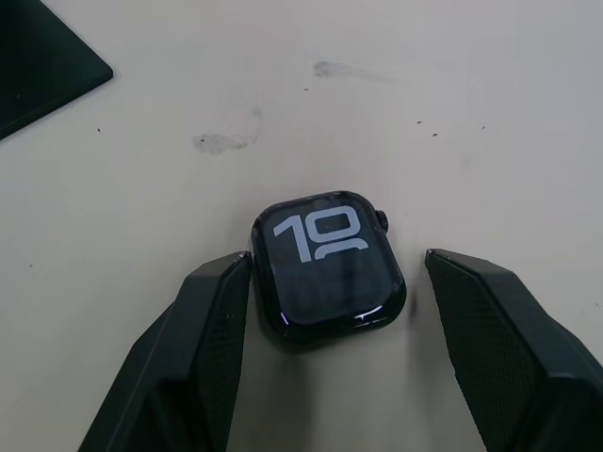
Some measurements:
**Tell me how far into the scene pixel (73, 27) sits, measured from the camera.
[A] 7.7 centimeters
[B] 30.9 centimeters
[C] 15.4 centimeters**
[C]

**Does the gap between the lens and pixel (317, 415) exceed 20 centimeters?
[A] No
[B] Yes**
[A]

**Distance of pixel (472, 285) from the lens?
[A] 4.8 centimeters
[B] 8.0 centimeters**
[B]

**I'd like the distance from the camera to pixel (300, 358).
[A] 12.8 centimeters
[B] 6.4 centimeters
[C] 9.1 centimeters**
[C]

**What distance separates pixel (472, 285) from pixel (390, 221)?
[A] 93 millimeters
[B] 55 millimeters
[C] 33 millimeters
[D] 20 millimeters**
[C]

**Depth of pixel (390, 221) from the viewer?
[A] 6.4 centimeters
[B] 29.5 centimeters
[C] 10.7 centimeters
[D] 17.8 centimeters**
[C]

